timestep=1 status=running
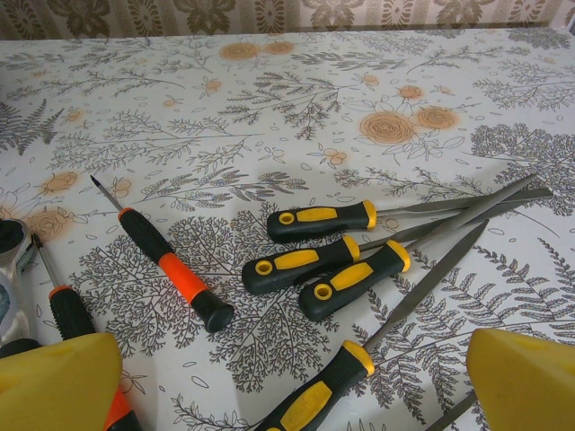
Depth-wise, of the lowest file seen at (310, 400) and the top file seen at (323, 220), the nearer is the lowest file.
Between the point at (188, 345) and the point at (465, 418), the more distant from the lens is the point at (188, 345).
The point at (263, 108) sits twenty-nine centimetres from the camera.
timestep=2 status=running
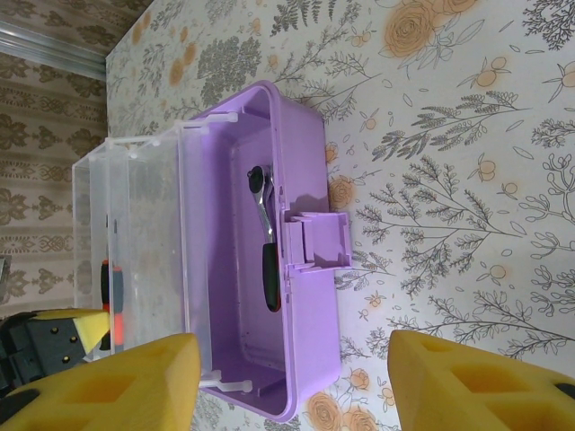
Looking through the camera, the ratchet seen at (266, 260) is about thirty-five centimetres away.
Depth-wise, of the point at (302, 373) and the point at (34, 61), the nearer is the point at (302, 373).
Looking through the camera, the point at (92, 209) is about forty centimetres away.
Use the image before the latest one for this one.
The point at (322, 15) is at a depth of thirty-nine centimetres.
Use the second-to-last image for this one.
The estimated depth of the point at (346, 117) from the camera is twenty-seven centimetres.
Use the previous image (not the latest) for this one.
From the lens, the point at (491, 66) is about thirty-two centimetres away.
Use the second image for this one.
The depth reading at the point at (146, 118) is fifty-eight centimetres.
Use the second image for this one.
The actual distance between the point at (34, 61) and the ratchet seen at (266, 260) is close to seventy centimetres.
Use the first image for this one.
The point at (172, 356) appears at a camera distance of sixteen centimetres.
